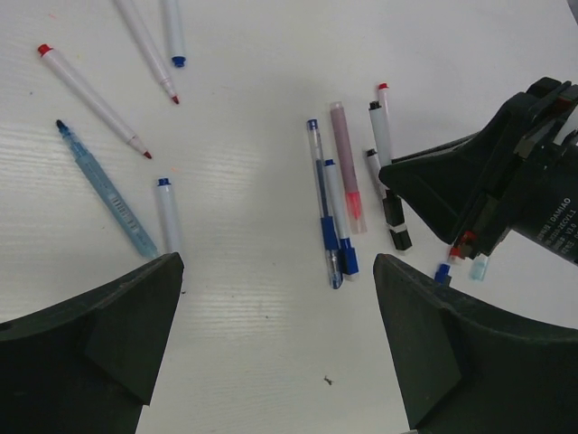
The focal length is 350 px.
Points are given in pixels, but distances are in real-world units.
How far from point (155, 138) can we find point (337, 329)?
0.224m

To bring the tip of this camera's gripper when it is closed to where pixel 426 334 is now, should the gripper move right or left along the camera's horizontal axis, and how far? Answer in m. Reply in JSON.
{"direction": "right", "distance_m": 0.043}

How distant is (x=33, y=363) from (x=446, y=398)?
8.9cm

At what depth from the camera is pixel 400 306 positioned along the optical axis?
4.69 inches

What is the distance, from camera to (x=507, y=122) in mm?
179

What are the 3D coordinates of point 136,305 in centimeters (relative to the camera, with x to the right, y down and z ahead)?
(-4.8, 2.6, 10.9)

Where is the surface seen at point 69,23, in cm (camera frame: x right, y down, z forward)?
(-14.0, -12.5, 22.0)

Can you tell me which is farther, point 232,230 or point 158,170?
point 232,230

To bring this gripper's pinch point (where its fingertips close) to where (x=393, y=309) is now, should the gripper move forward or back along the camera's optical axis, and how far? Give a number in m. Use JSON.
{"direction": "back", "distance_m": 0.022}

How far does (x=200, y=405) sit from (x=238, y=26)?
294 mm

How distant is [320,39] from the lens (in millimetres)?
301

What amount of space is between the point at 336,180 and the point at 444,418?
237mm

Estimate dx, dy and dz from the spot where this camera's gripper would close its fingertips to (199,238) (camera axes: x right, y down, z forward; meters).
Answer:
(-0.064, -0.004, 0.116)

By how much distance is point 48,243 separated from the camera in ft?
0.730

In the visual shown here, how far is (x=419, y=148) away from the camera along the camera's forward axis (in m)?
0.360

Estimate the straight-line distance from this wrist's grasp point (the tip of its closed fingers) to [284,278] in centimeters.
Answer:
15.4

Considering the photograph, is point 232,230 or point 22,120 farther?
point 232,230

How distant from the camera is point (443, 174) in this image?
23.0 cm

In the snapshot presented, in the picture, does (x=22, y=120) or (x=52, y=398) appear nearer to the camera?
(x=52, y=398)

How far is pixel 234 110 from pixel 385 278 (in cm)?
19.0

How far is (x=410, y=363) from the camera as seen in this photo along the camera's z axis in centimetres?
11.0

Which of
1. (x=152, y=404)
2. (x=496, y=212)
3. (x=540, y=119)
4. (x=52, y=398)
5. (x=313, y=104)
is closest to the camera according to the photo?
(x=52, y=398)

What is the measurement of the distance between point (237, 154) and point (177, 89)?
0.062 meters

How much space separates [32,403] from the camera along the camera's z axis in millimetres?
67

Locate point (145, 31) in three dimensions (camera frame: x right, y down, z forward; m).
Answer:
(-0.099, -0.130, 0.238)

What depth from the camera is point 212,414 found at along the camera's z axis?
10.95 inches

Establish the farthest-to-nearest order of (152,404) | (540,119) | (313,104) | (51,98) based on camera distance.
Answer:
(313,104) > (152,404) > (51,98) > (540,119)
